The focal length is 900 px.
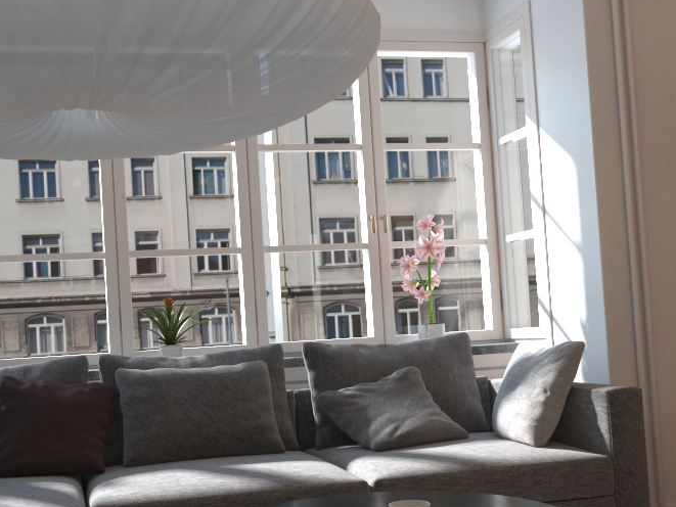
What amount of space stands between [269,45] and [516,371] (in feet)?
7.71

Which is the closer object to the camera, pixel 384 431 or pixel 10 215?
pixel 384 431

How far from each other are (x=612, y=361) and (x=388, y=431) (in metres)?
1.15

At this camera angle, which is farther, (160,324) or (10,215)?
(10,215)

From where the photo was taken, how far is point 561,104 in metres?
4.43

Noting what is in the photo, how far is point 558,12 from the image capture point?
4.44m

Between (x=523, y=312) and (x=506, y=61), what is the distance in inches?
330

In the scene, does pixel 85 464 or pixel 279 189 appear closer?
pixel 85 464

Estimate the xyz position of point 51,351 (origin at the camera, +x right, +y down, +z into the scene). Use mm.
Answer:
(-18577, 6322, 57394)

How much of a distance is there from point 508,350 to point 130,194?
55883 millimetres

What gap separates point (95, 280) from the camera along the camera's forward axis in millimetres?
57991

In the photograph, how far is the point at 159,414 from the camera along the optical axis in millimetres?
3595

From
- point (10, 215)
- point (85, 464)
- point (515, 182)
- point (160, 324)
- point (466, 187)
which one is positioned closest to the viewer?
point (85, 464)

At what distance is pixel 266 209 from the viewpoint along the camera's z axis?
5806cm

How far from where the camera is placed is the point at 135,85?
6.05 ft

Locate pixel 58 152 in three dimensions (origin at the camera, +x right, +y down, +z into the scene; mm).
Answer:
(-744, -269, 2384)

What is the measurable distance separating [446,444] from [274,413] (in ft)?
2.45

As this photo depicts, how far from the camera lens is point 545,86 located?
4.57m

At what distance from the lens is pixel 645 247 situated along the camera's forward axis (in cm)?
418

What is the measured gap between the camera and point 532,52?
4.67 m

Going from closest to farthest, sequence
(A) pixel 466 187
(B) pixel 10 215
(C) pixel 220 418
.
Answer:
(C) pixel 220 418 < (A) pixel 466 187 < (B) pixel 10 215

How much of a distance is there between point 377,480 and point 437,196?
170 feet

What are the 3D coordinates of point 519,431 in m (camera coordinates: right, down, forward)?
(0.72, 0.71, 3.61)
